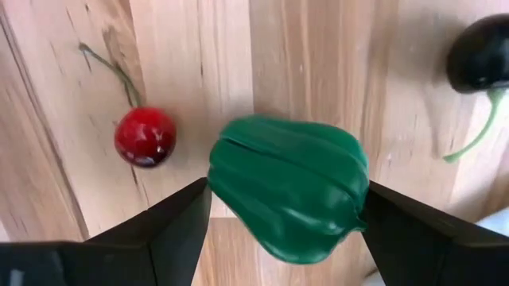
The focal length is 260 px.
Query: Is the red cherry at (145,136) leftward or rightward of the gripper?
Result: Left.
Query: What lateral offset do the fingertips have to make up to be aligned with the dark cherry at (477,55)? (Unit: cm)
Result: Right: 5.9 cm.
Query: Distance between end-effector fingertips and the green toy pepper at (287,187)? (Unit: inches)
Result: Around 1.2 in.
